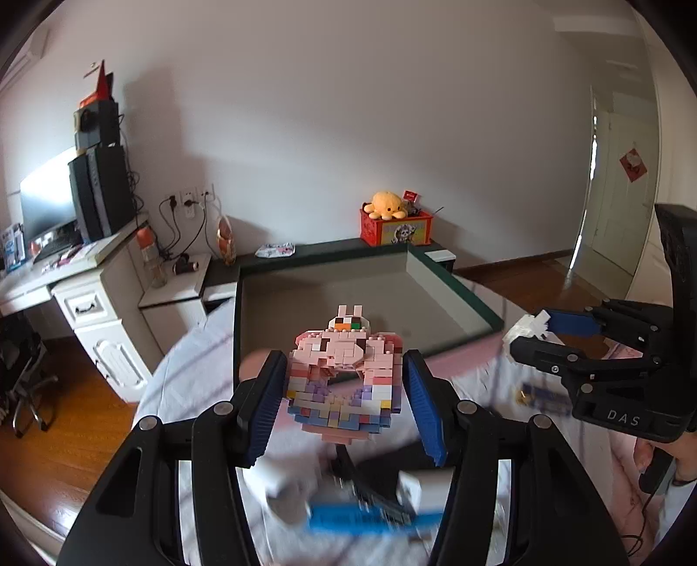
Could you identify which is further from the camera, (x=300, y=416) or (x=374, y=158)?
(x=374, y=158)

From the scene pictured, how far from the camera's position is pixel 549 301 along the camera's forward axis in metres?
1.60

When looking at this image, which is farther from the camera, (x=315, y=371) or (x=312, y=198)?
(x=312, y=198)

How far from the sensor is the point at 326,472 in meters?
0.18

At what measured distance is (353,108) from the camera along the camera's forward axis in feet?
3.63

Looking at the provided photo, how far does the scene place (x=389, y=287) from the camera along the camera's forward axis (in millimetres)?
421

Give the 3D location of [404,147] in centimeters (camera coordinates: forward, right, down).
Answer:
(127.6, 33.6, -74.6)

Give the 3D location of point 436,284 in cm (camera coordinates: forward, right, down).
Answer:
(38.0, 13.9, -0.3)

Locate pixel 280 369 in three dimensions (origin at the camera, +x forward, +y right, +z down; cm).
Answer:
(10.2, -2.5, 3.3)

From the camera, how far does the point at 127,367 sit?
81.6 centimetres

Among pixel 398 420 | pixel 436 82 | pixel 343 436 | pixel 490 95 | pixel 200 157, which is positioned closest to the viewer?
pixel 343 436

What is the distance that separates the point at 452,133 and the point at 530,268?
1.50 meters

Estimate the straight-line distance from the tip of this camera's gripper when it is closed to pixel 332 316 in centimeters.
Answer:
23.1

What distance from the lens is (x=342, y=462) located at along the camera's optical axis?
17.9cm

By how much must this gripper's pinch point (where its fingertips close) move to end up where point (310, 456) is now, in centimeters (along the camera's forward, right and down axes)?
(6.5, -2.7, 11.1)

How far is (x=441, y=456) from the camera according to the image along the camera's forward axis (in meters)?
0.06

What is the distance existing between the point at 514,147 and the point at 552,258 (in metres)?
1.43

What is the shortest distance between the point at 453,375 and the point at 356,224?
123.6 cm

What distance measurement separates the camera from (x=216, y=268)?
1174 mm

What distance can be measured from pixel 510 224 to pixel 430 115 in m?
1.11

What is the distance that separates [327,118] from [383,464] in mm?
1326

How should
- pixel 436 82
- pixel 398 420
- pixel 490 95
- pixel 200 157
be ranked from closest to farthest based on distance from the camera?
pixel 398 420, pixel 200 157, pixel 436 82, pixel 490 95

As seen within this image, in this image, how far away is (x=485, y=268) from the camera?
191.3 centimetres

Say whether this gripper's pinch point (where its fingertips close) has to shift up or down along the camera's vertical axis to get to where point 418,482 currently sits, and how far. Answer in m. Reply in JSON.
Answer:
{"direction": "down", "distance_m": 0.096}

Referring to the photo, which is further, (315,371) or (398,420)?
(398,420)

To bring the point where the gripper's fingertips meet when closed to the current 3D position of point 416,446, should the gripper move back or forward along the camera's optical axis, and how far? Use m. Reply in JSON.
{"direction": "forward", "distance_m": 0.063}

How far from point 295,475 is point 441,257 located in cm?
124.1
